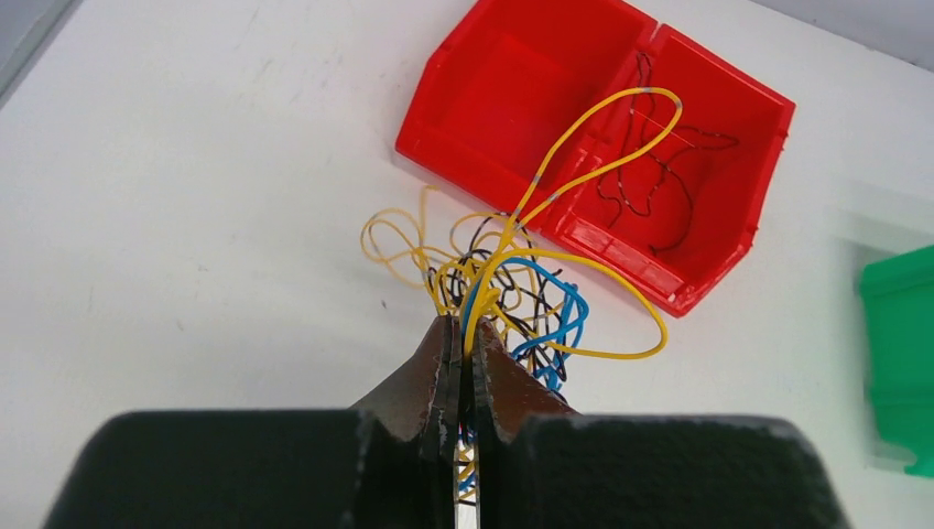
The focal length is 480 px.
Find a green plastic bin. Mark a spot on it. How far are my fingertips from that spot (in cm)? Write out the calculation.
Where the fingertips would meet: pixel (468, 329), depth ≈ 14.9 cm
Green plastic bin: pixel (897, 285), depth ≈ 37.7 cm
Ahead = object depth - fingertip depth = 37.7 - 14.9 = 22.8 cm
Right of the fingertips ≈ 34.0 cm
Down from the fingertips ≈ -0.5 cm
Distance = sqrt(ahead^2 + right^2 + down^2) = sqrt(22.8^2 + 34.0^2 + (-0.5)^2) = 40.9 cm
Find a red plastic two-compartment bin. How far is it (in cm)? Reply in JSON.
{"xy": [533, 57], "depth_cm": 41.9}
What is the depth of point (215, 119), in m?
0.35
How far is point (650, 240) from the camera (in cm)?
38.3
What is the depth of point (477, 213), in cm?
36.4
